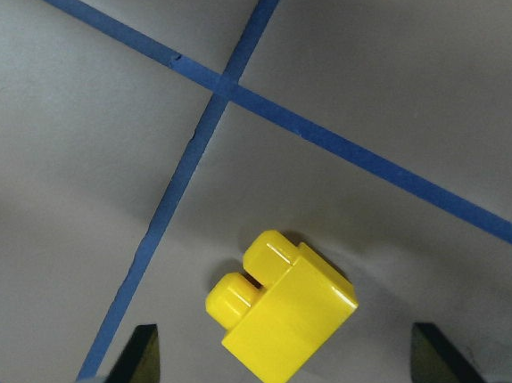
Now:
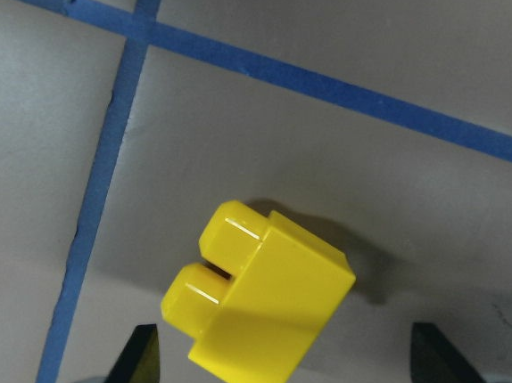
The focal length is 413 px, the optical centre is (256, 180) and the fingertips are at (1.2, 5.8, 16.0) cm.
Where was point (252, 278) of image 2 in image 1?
[279, 292]
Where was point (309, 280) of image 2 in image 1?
[323, 301]
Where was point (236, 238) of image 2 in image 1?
[272, 259]
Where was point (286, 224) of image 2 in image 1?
[312, 256]
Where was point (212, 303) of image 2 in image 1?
[245, 305]
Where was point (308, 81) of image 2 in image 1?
[346, 148]
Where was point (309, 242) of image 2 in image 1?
[327, 272]
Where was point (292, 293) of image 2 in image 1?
[309, 309]
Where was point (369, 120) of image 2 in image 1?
[389, 186]
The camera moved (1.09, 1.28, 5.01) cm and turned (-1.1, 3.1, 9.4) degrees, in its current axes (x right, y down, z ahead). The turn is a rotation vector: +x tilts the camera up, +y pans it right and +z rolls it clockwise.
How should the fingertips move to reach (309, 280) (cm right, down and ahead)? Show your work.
Match in image 1: (323, 301)
Lens distortion: small
Without the rotation = (323, 301) rotated by (1.1, -3.1, -9.4) degrees = (318, 281)
Disparity in x = 318 − 309 = 9 px, too small to triangulate
Depth ≈ 14.8 cm
Right of the camera = (x − centre x) × depth ÷ focal length = (309 − 256) × 14.8 ÷ 413 = 1.9 cm
Down from the camera = (y − centre y) × depth ÷ focal length = (280 − 180) × 14.8 ÷ 413 = 3.6 cm
Offset = (right, down, depth) − fingertips = (1.9, 3.6, 14.8) − (1.2, 5.8, 16.0) = (0.7, -2.2, -1.2) cm
Would closing now pinch that exact spot? no
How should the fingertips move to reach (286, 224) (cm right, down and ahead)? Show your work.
Match in image 1: (312, 256)
Lens distortion: small
Without the rotation = (312, 256) rotated by (1.1, -3.1, -9.4) degrees = (300, 239)
Disparity in y = 239 − 224 = 15 px
Pixels from centre = 239 − 180 = 59 px
Depth = (focal length × move down − pixels from centre × move ahead) ÷ disparity = (413 × 1.28 − 59 × 5.01) ÷ 15 = (528.64 − 295.59) ÷ 15 = 233.05 ÷ 15 = 15.5 cm
Right of the camera = (x − centre x) × depth ÷ focal length = (286 − 256) × 15.5 ÷ 413 = 1.1 cm
Down from the camera = (y − centre y) × depth ÷ focal length = (224 − 180) × 15.5 ÷ 413 = 1.7 cm
Offset = (right, down, depth) − fingertips = (1.1, 1.7, 15.5) − (1.2, 5.8, 16.0) = (-0.1, -4.1, -0.5) cm
Would closing now pinch that exact spot? no
